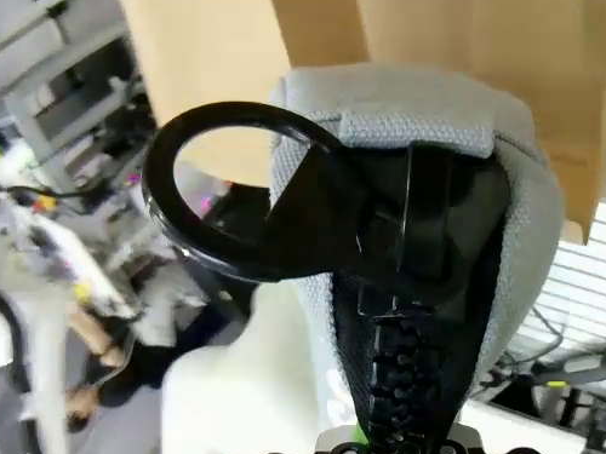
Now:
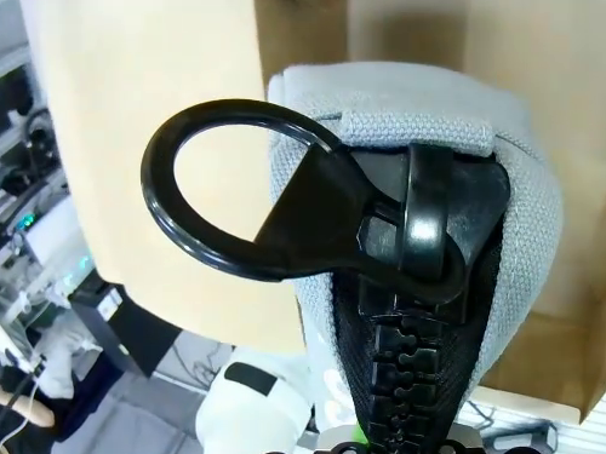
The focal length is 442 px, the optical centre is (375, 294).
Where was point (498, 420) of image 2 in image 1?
[568, 339]
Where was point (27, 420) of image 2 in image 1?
[124, 367]
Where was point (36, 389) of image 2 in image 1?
[136, 337]
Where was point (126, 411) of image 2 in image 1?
hidden
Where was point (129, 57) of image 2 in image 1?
out of view
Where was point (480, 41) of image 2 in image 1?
out of view
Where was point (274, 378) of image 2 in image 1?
hidden
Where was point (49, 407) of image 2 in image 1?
[144, 354]
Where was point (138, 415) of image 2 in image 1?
hidden
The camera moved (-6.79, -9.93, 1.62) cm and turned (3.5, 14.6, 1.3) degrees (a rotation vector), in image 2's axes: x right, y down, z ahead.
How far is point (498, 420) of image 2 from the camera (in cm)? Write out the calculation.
In image 1: (568, 339)
Lens distortion: too large to triangulate
Depth ≈ 68.7 cm
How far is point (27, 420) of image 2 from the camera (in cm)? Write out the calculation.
In image 1: (124, 367)
Lens distortion: too large to triangulate
Depth ≈ 165.3 cm
